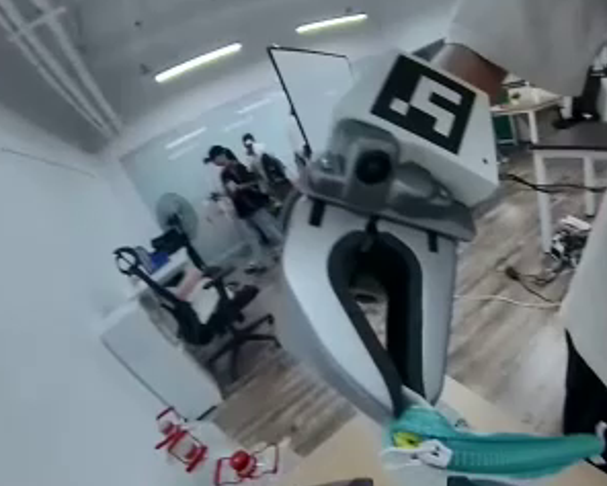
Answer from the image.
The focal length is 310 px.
Which of the spot at pixel column 433, row 286 and the spot at pixel column 540, row 275 is at the front, depth-wise?

spot at pixel column 433, row 286

Which of the spot at pixel column 392, row 298 and the spot at pixel column 154, row 405 is at the front, depth-wise?

spot at pixel column 392, row 298

Which of the spot at pixel column 495, row 349 and the spot at pixel column 581, row 222 is at the front, depth-wise?

spot at pixel column 495, row 349

How far does the spot at pixel column 185, row 310 lie from the point of view of this shot in feet? Just the number.

7.1

Using depth, how far is the spot at pixel column 540, row 275 from the spot at pixel column 581, row 222 in feet? Just the number.

2.9

